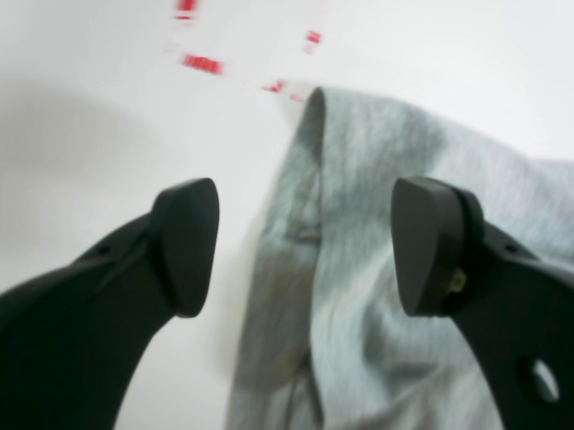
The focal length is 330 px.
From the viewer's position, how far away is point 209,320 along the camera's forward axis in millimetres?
193

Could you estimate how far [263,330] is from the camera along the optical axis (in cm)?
19.0

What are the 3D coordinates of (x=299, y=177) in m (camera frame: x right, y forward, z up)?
(0.008, 0.200, 0.023)

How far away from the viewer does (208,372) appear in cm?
19.1

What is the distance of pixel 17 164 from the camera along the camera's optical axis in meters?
0.194

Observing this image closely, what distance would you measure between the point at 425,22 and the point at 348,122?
0.097 meters

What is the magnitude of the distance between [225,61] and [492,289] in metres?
0.196

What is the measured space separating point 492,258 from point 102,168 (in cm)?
20.1

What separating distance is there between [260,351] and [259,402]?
0.029 m

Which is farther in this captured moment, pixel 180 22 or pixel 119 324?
pixel 180 22

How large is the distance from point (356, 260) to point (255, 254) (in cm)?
6.1

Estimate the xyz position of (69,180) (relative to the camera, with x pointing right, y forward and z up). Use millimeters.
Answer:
(-123, 195, 19)

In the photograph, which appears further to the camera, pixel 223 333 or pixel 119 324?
pixel 223 333

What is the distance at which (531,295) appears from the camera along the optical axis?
6.1 centimetres

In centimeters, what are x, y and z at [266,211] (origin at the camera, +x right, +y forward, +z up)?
(-1.2, 20.0, 0.2)

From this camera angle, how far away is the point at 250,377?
0.189m

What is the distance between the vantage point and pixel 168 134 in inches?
7.89

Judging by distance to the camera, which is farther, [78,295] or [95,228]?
[95,228]

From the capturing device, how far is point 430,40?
0.718 feet

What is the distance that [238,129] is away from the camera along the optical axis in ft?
0.668

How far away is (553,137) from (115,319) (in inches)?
11.24
